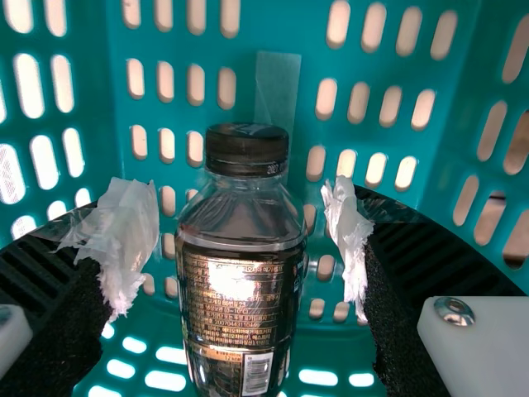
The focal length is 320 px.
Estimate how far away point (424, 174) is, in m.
0.196
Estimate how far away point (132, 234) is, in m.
0.108
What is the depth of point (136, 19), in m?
0.172
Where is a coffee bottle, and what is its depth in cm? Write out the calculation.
Location: (240, 307)
Edges: (176, 260), (306, 260)
Span in pixels = 306 - 176 = 130 px
Actual span ≈ 6.3 cm
Distance = focal length * actual span / span in pixels = 320 * 6.3 / 130 = 15.5 cm
